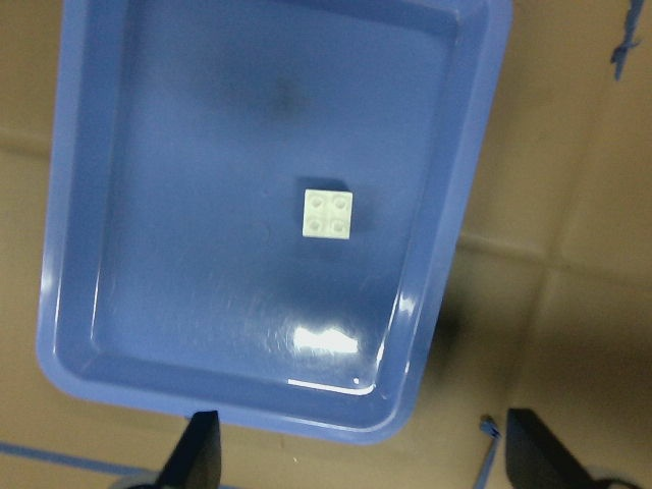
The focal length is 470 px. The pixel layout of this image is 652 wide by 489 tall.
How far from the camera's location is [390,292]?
365 millimetres

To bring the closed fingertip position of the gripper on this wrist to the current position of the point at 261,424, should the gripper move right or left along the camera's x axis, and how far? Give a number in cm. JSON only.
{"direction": "left", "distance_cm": 6.0}

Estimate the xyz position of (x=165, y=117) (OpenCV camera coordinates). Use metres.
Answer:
(-0.118, -0.093, 0.341)

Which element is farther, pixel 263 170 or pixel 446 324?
pixel 446 324

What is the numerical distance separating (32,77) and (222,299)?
0.213 meters

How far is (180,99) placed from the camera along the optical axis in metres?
0.338

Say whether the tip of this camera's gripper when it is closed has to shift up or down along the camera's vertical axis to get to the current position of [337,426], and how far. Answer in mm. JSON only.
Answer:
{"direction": "down", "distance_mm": 71}

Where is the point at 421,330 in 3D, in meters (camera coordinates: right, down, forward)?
(0.066, 0.060, 0.336)

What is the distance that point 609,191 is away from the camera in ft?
1.197

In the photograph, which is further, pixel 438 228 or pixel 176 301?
pixel 176 301

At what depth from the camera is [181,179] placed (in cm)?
34.6

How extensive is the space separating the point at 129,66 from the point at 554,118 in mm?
311

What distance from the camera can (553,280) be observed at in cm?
37.7

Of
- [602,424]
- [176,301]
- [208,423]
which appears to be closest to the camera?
[208,423]

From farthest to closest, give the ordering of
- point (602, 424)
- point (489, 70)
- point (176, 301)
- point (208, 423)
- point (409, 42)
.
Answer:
1. point (602, 424)
2. point (176, 301)
3. point (409, 42)
4. point (489, 70)
5. point (208, 423)

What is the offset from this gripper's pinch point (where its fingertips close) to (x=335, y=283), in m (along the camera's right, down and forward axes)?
(-0.007, -0.029, 0.201)

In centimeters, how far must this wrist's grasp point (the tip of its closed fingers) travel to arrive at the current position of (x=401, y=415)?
19.6

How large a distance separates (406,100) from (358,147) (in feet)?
0.162

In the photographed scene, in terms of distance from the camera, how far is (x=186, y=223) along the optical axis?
351mm

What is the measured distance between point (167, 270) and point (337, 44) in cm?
20.8

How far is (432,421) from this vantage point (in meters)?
0.396

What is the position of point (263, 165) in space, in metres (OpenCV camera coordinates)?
(-0.047, -0.059, 0.343)

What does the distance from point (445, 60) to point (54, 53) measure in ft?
0.929

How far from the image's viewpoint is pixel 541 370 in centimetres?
39.2

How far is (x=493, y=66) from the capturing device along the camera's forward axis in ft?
1.039

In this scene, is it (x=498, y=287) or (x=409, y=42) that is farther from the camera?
(x=498, y=287)

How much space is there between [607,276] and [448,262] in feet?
0.491
